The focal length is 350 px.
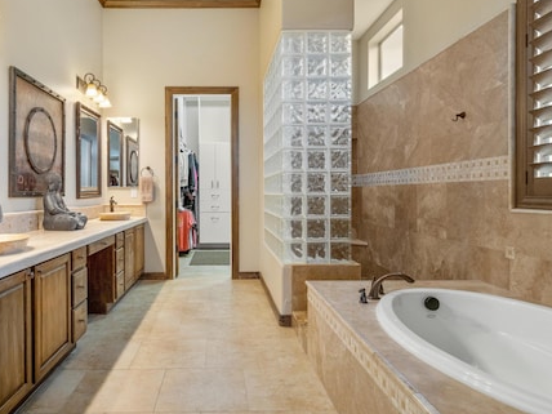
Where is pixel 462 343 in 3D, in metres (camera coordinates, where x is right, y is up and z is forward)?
(0.93, -0.70, 1.97)

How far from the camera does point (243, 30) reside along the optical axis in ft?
13.1

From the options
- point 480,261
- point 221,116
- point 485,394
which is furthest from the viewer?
point 221,116

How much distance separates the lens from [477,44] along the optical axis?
7.65 feet

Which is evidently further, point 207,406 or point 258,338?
point 258,338

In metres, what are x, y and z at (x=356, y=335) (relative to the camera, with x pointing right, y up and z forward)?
(0.31, -0.52, 1.49)

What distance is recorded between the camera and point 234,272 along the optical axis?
4.03 m

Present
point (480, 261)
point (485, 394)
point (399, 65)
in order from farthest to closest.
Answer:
point (399, 65), point (480, 261), point (485, 394)

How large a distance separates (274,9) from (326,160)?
1481 mm

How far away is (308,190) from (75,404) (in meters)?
1.95

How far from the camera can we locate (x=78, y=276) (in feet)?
6.63

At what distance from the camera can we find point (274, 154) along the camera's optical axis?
304 centimetres

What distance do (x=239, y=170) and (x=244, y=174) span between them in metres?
0.08

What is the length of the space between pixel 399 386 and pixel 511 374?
986mm

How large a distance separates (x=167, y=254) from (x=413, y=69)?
309cm

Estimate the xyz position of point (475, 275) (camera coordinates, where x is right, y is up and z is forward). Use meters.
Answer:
(1.22, -0.42, 2.42)

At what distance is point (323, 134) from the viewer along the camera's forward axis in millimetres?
2647

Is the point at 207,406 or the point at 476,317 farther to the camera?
the point at 476,317

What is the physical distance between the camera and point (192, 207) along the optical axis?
6482 mm

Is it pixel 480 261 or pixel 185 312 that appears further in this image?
pixel 185 312

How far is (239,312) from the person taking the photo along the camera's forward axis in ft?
9.85

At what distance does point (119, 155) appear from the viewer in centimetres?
375

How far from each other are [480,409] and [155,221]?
11.7 feet
